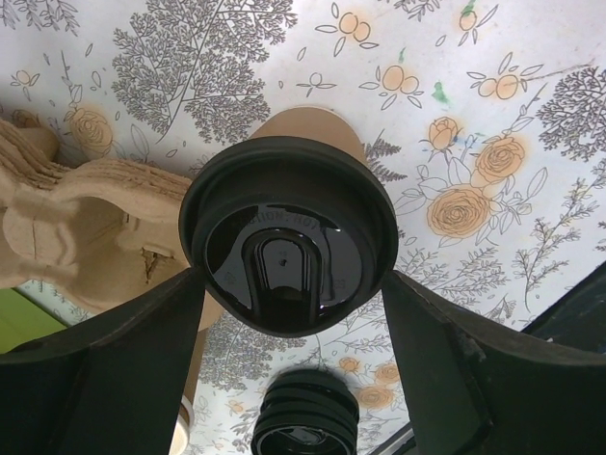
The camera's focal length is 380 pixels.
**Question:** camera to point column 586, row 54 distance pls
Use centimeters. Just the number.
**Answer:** 19.2

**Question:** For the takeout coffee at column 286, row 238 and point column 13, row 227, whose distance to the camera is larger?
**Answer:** point column 13, row 227

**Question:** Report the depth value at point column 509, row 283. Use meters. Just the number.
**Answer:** 0.278

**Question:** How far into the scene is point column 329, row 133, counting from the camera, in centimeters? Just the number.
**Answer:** 19.8

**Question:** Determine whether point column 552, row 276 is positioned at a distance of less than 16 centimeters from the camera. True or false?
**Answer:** False.

